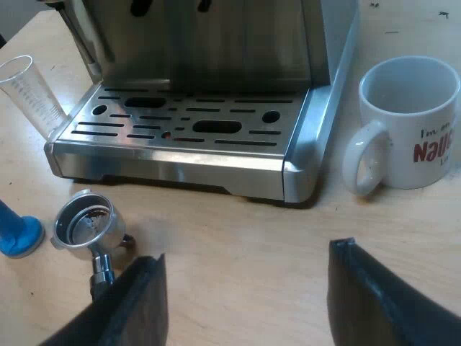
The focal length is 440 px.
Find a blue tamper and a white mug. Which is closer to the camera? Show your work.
Blue tamper: pixel (18, 235), depth ≈ 47.9 cm
White mug: pixel (410, 122), depth ≈ 35.8 cm
Comparison: 35.8 < 47.9
Closer to the camera: white mug
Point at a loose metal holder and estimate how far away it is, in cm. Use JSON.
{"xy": [85, 222], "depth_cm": 43.3}
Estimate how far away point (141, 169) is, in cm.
47.8
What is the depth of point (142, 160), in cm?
46.9
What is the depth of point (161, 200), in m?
0.494
